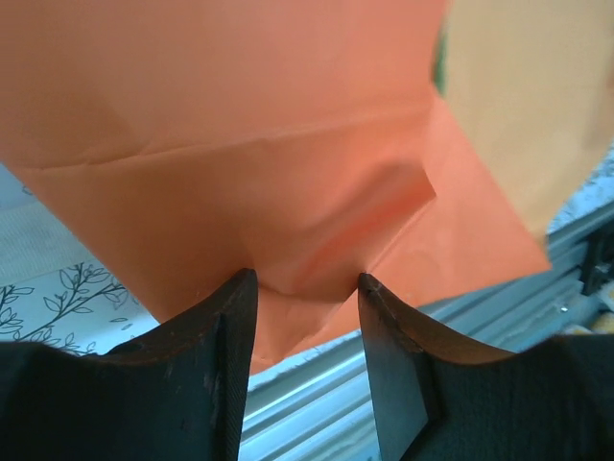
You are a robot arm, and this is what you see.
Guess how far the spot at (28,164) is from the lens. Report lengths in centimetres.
Looks like 10.9 centimetres.
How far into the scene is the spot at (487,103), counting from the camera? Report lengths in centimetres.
About 19.4 centimetres from the camera.
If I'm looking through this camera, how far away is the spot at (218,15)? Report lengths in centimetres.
It's about 11.6 centimetres away.
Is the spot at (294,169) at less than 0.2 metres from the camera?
Yes
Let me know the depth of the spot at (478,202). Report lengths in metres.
Around 0.212 metres.
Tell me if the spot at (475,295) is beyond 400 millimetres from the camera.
No
